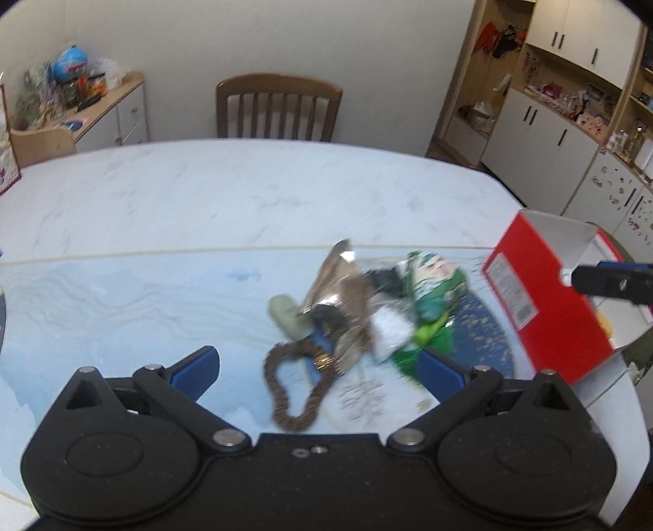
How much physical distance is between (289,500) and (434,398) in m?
0.245

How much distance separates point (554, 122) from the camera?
1484 mm

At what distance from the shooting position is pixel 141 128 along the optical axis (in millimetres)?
889

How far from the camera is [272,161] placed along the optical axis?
0.483m

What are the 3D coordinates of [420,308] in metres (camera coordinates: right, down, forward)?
(0.095, 0.028, 0.281)

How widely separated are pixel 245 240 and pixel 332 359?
17.8 centimetres

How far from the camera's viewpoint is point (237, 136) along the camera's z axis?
100.6 cm

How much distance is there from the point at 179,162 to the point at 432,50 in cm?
115.1

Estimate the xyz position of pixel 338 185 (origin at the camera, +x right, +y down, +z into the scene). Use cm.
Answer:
(2.9, -14.6, 46.2)

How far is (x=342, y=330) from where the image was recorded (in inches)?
9.86

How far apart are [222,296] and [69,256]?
219 millimetres

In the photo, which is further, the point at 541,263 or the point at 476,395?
the point at 541,263

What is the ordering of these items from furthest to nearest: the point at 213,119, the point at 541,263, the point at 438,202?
the point at 213,119 > the point at 438,202 > the point at 541,263

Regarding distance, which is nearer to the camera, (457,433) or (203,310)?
(457,433)

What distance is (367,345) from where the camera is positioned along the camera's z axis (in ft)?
0.882

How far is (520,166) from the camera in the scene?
1914mm

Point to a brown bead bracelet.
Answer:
(292, 392)

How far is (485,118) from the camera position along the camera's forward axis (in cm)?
219.7
